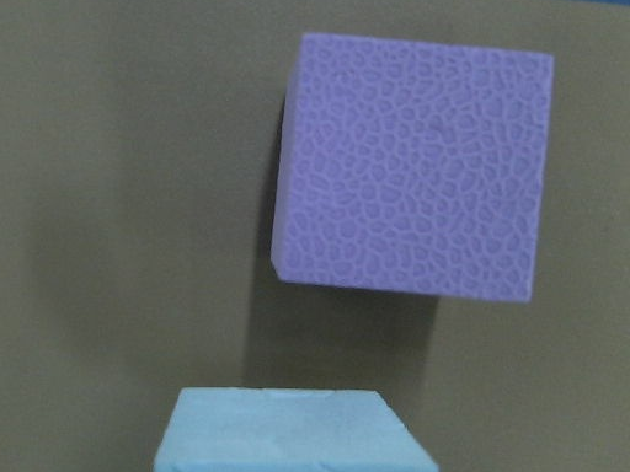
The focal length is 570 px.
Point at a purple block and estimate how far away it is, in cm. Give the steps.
Location: (415, 164)
Opposite edges: (400, 291), (423, 42)
Span in pixels = sqrt((423 - 400)^2 + (291 - 42)^2) = 250 px
True span ≈ 5.9 cm
Distance = focal length * true span / span in pixels = 570 * 5.9 / 250 = 13.5 cm
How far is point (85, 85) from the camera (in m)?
0.196
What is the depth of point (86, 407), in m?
0.201
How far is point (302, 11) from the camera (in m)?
0.194
